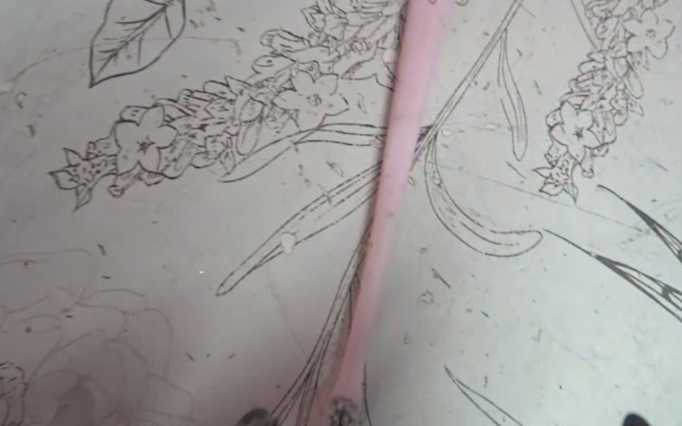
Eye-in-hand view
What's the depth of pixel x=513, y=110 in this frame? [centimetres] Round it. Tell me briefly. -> The distance from the camera to pixel x=513, y=110 is 18 cm.
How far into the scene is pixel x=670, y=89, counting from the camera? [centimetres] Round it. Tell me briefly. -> The depth at pixel x=670, y=89 is 18 cm.
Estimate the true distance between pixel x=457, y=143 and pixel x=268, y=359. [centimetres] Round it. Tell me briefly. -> The Euclidean distance from pixel x=457, y=143 to pixel x=268, y=359 measures 9 cm.
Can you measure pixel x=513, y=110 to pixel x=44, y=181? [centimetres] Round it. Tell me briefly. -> distance from pixel x=513, y=110 to pixel x=44, y=181 is roughly 15 cm
